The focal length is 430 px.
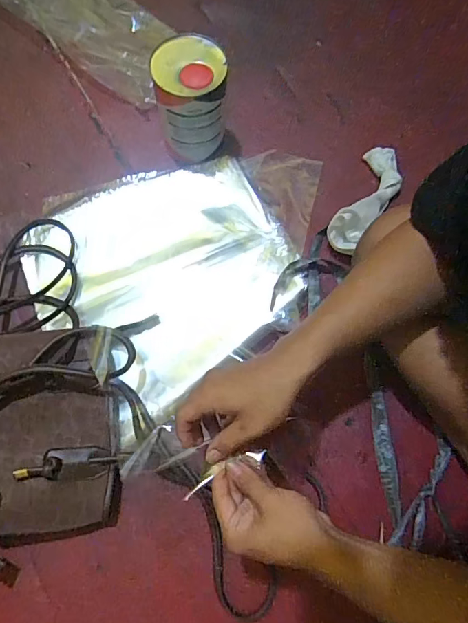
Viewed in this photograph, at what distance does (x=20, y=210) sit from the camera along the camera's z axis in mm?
663

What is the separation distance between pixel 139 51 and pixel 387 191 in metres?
0.490

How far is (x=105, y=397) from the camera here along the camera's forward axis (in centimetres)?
53.6

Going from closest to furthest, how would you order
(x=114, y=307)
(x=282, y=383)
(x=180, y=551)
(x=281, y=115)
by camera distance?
(x=282, y=383) < (x=180, y=551) < (x=114, y=307) < (x=281, y=115)

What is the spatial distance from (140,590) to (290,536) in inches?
10.42

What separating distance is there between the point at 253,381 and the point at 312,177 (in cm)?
40.3

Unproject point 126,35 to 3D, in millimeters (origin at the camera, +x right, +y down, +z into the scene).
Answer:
(-190, -490, 764)

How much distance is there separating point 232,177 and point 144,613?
1.953ft

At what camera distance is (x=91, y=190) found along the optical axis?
2.140ft

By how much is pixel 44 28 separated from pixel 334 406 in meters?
0.785

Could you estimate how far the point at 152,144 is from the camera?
69.7 centimetres

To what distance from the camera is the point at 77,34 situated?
2.418ft

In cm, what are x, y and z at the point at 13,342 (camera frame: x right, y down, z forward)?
(-26.9, 3.8, 52.5)

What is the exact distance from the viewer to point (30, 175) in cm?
67.9

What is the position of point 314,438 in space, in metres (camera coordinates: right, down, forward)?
(0.106, 0.167, 0.568)

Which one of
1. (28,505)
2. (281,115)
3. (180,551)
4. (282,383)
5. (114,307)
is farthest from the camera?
(281,115)

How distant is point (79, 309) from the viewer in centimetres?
60.2

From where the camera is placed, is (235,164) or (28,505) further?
(235,164)

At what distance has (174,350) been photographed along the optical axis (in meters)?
0.624

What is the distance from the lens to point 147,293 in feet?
2.035

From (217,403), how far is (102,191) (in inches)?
16.13

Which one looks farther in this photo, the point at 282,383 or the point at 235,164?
the point at 235,164

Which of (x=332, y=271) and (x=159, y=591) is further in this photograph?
(x=332, y=271)
